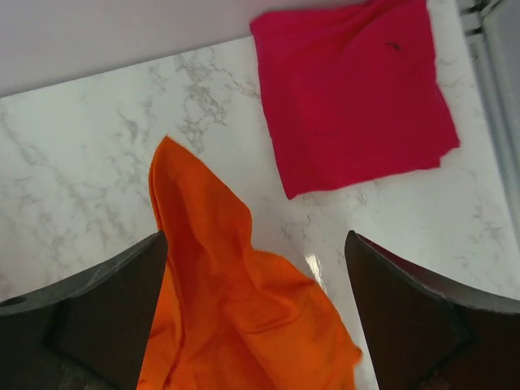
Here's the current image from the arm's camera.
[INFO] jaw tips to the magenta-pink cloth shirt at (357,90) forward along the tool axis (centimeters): 26.8
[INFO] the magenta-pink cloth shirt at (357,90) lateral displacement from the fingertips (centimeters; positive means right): 12.6
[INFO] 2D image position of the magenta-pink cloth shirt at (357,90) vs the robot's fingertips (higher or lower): higher
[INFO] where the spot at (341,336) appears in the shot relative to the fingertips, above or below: below
